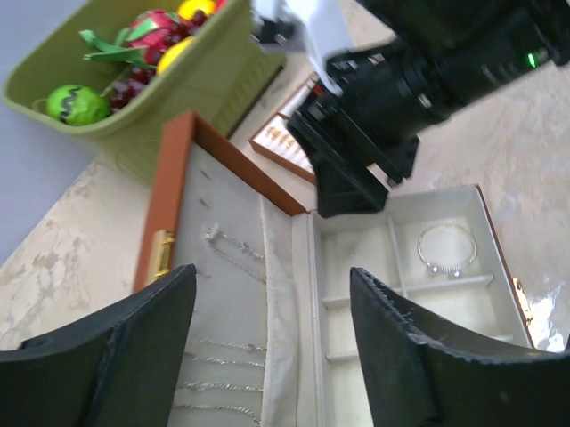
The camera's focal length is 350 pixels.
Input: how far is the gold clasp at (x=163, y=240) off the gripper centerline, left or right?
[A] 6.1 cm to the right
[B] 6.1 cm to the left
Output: B
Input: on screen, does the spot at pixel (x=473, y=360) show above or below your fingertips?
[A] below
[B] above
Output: A
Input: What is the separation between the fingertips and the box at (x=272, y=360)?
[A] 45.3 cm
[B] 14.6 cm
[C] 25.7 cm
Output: B
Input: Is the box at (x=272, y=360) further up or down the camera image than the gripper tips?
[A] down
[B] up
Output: A
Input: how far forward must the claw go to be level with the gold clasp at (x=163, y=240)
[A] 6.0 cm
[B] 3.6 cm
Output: B
